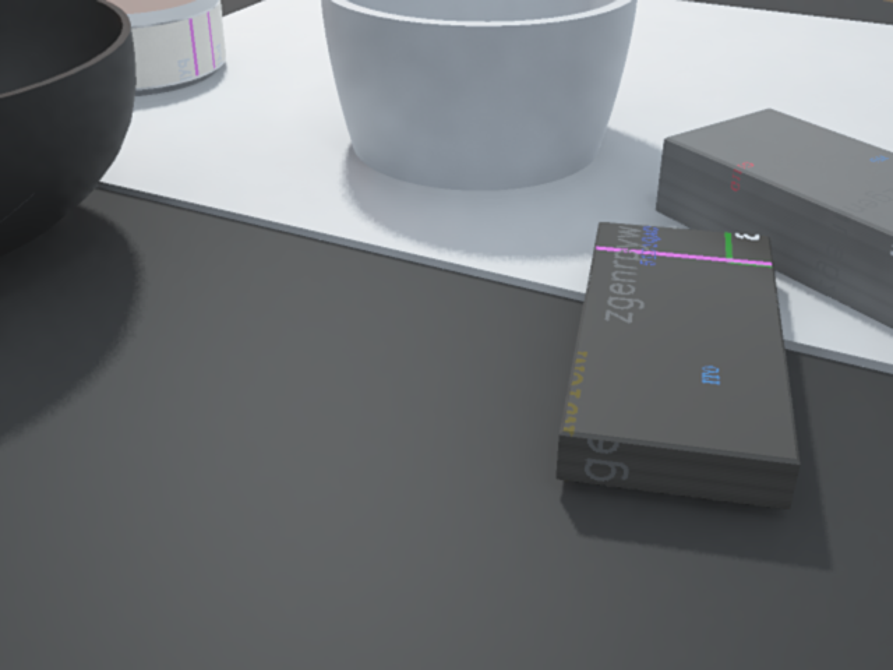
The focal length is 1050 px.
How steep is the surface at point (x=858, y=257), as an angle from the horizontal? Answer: 90°.
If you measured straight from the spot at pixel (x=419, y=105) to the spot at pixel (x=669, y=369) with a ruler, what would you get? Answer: 146 mm.
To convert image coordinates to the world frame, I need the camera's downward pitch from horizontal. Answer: 32°.
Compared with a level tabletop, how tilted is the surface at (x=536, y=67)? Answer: 85°.
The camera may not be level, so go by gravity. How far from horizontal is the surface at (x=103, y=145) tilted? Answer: 72°.
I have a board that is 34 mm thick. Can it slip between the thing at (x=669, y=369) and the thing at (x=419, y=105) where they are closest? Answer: Yes.
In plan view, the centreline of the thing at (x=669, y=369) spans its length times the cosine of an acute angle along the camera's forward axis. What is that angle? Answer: 11°.
